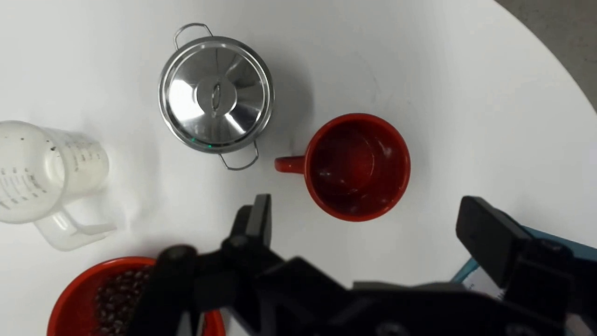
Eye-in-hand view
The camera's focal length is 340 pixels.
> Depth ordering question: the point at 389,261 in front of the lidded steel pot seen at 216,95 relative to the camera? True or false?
False
